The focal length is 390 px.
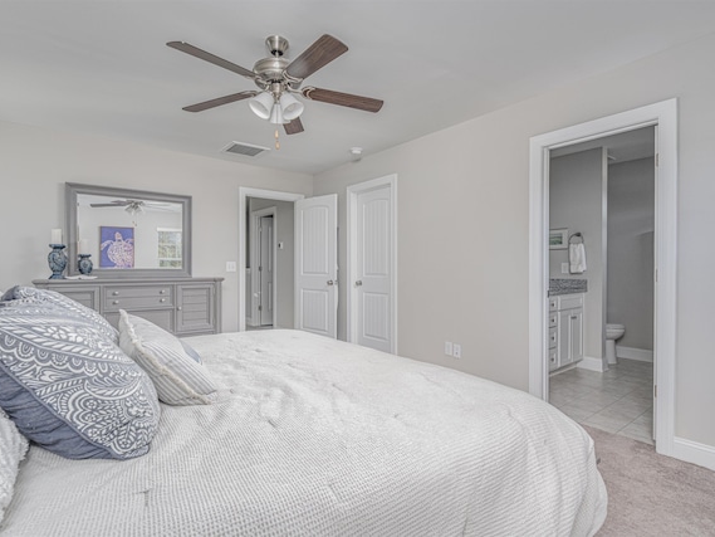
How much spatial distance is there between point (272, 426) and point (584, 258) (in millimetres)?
4540

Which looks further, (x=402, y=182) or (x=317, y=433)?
(x=402, y=182)

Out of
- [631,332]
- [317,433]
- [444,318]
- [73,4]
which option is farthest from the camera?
[631,332]

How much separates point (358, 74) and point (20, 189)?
10.5ft

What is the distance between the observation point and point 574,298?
173 inches

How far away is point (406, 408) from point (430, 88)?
2352 millimetres

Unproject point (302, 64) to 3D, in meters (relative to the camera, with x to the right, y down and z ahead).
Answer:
(-0.27, -0.98, 1.87)

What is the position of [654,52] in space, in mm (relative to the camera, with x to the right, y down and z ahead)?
(1797, -1310, 2377)

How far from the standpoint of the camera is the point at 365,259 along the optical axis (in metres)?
4.67

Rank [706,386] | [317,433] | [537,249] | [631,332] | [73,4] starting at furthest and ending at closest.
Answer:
1. [631,332]
2. [537,249]
3. [706,386]
4. [73,4]
5. [317,433]

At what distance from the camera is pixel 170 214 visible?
4.25 meters

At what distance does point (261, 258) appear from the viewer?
23.2ft

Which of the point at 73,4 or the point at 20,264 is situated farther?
the point at 20,264

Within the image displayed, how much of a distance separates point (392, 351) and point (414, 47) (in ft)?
9.58

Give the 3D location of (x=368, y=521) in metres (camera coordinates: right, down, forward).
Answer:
(0.03, 0.57, 0.88)

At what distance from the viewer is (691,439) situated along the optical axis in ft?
7.43

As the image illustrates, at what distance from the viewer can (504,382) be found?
322cm

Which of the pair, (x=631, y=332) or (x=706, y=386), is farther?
(x=631, y=332)

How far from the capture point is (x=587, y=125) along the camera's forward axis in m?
2.70

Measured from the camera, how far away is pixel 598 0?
1.90 m

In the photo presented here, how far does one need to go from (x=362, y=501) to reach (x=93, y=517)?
0.54m

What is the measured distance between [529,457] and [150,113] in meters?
3.56

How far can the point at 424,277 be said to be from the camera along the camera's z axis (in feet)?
12.8
